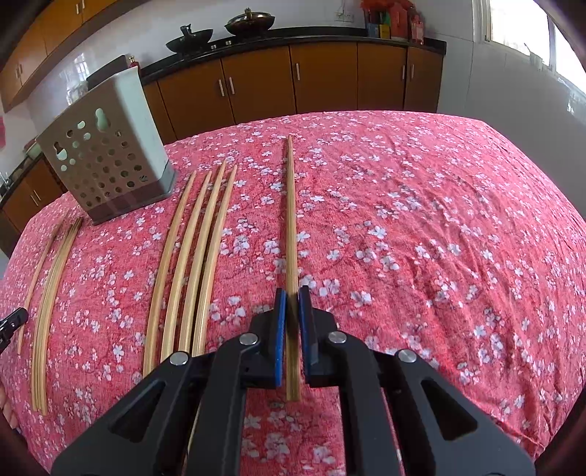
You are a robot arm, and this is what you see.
Q1. Which sits closer to the camera, pixel (468, 136) or pixel (268, 196), in this frame?
A1. Pixel (268, 196).

Q2. Which sits closer to the camera, pixel (280, 218) or pixel (175, 364), in this frame?
A2. Pixel (175, 364).

Q3. Which sits closer to the camera, pixel (330, 63) or pixel (320, 242), in this frame?
A3. Pixel (320, 242).

Q4. Please tell me the depth of pixel (183, 130) as seen from the camera. In millimetres, please. Roughly is fine.
A4. About 1128 mm.

